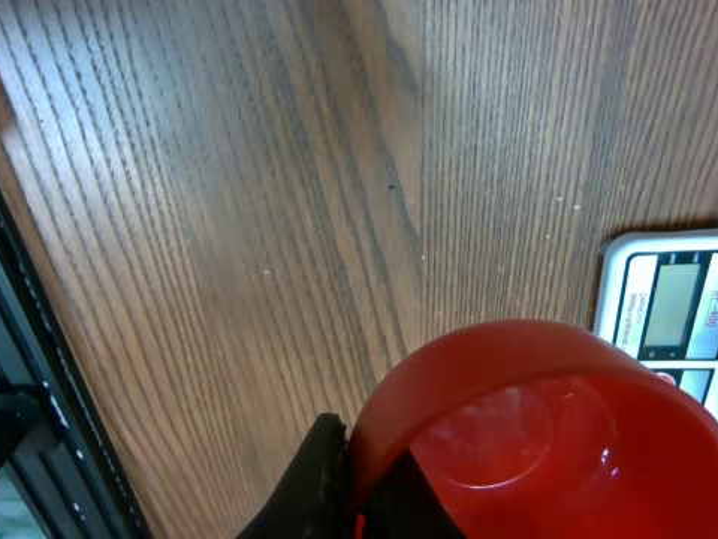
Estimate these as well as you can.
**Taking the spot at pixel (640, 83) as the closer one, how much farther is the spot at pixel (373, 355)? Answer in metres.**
by 0.072 meters

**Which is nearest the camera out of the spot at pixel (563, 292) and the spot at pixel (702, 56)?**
It looks like the spot at pixel (702, 56) is nearer.

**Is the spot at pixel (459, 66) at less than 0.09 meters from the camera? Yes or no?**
No

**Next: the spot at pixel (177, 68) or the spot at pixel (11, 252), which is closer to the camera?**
The spot at pixel (177, 68) is closer.

